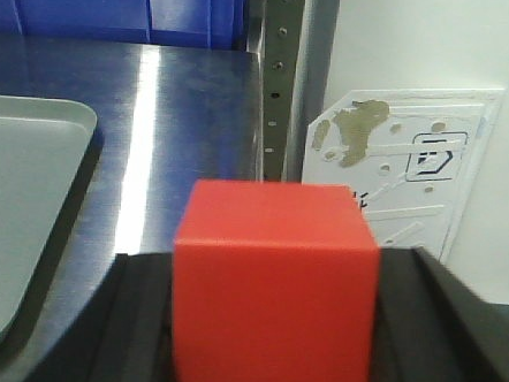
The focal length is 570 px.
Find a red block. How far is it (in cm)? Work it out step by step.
Location: (276, 258)
Endpoints: (173, 299), (374, 307)
Span in the image = sqrt((374 - 173)**2 + (307 - 299)**2) = 201 px
Actual span ~ 3.2 cm
Depth = focal length * actual span / span in the image = 570 * 3.2 / 201 = 9.1 cm
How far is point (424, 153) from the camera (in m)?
0.947
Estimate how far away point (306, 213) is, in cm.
10.4
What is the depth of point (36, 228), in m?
0.364
